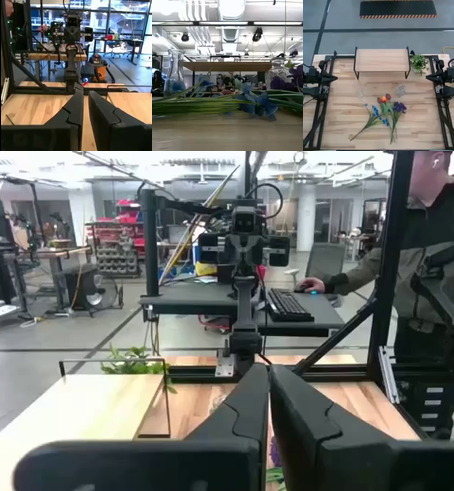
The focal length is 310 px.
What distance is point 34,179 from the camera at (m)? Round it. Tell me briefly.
3.9m, roughly.

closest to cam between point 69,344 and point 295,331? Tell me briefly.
It looks like point 295,331 is nearer.

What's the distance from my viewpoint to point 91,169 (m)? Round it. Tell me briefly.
Roughly 3.9m.

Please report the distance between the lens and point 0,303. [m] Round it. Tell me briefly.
Around 3.6m.

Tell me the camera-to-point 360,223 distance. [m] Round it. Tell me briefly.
Maybe 3.7m.

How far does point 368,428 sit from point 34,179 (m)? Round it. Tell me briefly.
approx 4.9m

